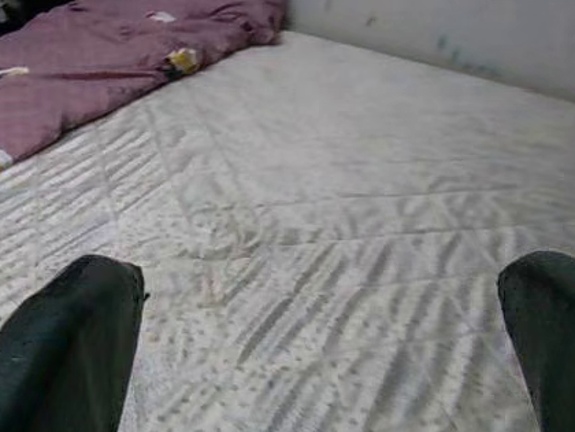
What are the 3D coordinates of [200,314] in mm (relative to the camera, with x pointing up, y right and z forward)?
(-105, -93, 594)

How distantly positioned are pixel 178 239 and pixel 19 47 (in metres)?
0.693

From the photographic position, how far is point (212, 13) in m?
1.300

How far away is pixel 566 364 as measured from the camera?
0.270 ft

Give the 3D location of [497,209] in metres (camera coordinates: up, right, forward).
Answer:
(0.009, 0.308, 0.826)

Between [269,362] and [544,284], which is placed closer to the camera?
[544,284]

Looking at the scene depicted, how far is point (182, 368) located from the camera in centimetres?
53.4

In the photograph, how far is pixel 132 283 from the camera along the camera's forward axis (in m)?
0.098

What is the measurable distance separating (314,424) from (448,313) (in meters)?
0.223

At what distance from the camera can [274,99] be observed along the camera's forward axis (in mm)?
1078

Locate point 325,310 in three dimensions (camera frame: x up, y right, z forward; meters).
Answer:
(-0.105, 0.041, 0.617)

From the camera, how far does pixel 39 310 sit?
0.238 ft

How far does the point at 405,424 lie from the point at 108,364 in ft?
1.543

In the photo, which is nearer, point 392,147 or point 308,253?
point 308,253

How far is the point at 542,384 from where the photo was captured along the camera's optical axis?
0.090 meters

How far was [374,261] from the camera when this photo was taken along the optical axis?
0.698 metres

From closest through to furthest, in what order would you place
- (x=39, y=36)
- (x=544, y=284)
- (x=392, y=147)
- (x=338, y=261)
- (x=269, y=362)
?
1. (x=544, y=284)
2. (x=269, y=362)
3. (x=338, y=261)
4. (x=392, y=147)
5. (x=39, y=36)

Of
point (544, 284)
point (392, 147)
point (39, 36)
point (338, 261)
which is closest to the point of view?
point (544, 284)

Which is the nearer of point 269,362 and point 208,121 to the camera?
point 269,362

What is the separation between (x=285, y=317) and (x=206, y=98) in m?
0.580

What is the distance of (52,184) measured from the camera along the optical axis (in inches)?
30.58

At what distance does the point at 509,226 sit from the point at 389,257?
0.206 metres

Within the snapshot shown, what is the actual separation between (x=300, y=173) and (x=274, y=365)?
0.381 meters
